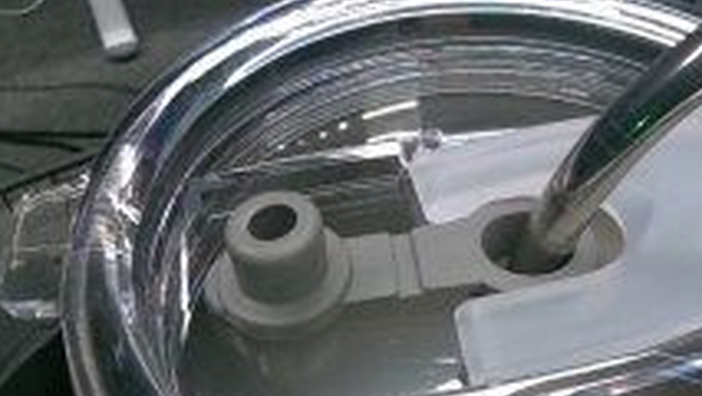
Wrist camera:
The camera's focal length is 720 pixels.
The image puts the spot at pixel (84, 77) at a depth of 5 feet.
The range from the camera to the spot at pixel (34, 24) is 6 feet.
The image puts the spot at pixel (80, 44) at a depth of 5 feet.
In camera coordinates, the spot at pixel (57, 136) has a depth of 5 feet.
Comparing the spot at pixel (54, 31) and the spot at pixel (11, 150), the more distant object is the spot at pixel (54, 31).
The estimated depth of the spot at pixel (110, 123) from the camera is 5 feet.
